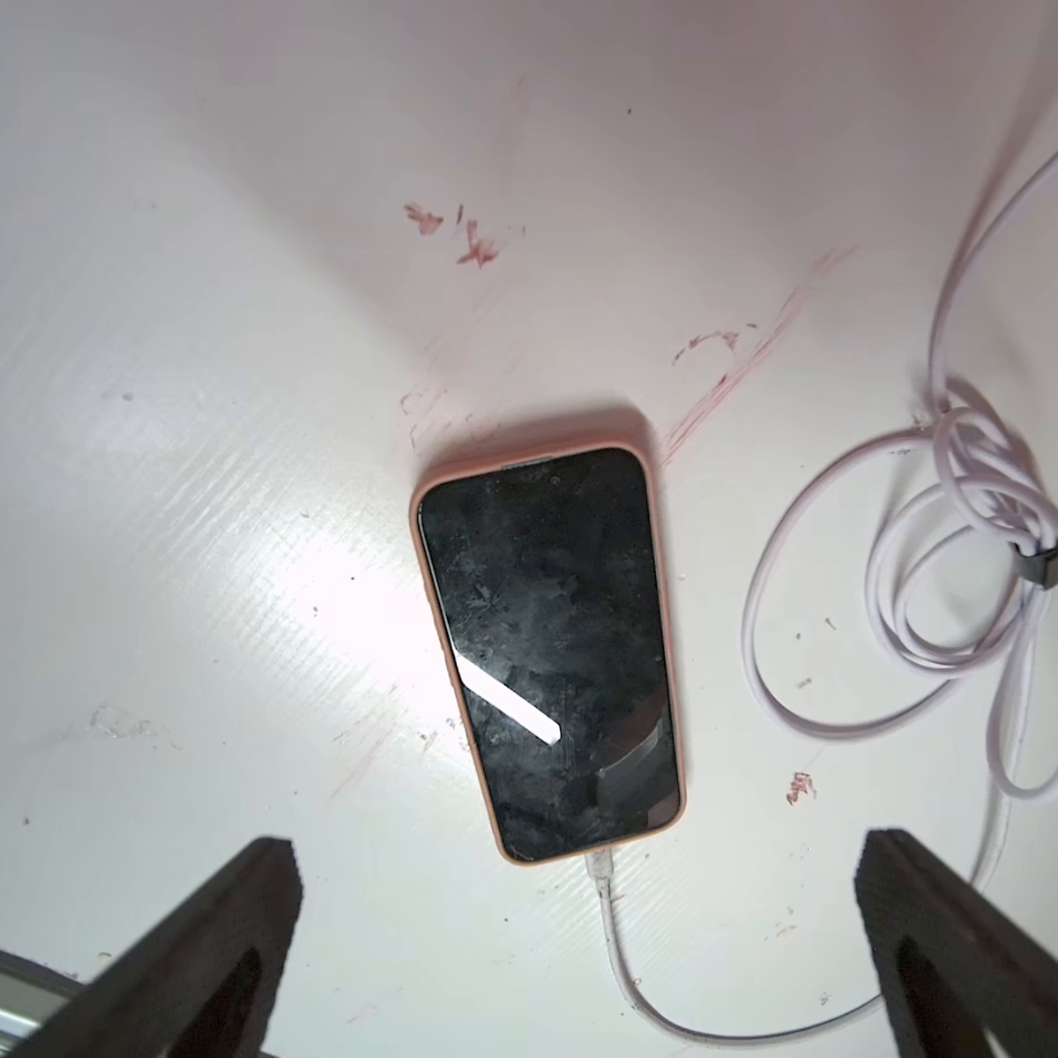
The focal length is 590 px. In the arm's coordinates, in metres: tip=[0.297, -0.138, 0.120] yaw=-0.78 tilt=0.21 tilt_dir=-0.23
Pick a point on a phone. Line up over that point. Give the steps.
Phone: pixel (535, 531)
Spot straight below the gripper: (522, 579)
Error right in the image ≈ 0.005 m
Error up in the image ≈ 0.015 m
Image right, in the arm's axes = (cos(yaw), sin(yaw)) = (cos(-0.78), sin(-0.78)) = (0.711, -0.703)
Image up, in the arm's axes = (-sin(yaw), cos(yaw)) = (0.703, 0.711)
Move = error right · image right + error up · image up = 0.005 · (0.711, -0.703) + 0.015 · (0.703, 0.711) = (0.014, 0.007) m
Target = tip + move = (0.297, -0.138) + (0.014, 0.007) = (0.311, -0.131) m
Length of the move = √(0.014² + 0.007²) = 0.016 m
Already lined up (within 0.02 m)? 0.016 < 0.02, so yes
